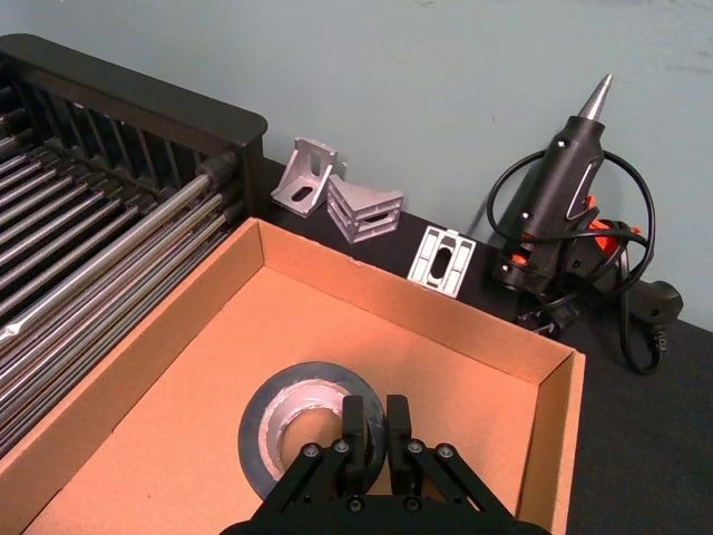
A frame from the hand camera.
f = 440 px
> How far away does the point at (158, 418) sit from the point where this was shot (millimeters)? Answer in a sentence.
The range from the camera to the point at (158, 418) is 219 millimetres.
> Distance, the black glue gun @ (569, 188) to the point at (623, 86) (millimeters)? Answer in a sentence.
A straight line from the black glue gun @ (569, 188) to the point at (623, 86) would be 61 millimetres long.
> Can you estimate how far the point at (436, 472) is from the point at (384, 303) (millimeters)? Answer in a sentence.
The actual distance between the point at (384, 303) and the point at (436, 472) is close to 127 millimetres.
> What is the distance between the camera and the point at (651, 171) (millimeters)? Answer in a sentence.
From the viewpoint of this photo, the point at (651, 171) is 251 millimetres away.
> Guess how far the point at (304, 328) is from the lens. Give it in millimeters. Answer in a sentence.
The distance from the camera to the point at (304, 328) is 262 millimetres.
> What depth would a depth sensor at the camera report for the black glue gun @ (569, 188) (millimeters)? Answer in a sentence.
The black glue gun @ (569, 188) is at a depth of 234 millimetres.
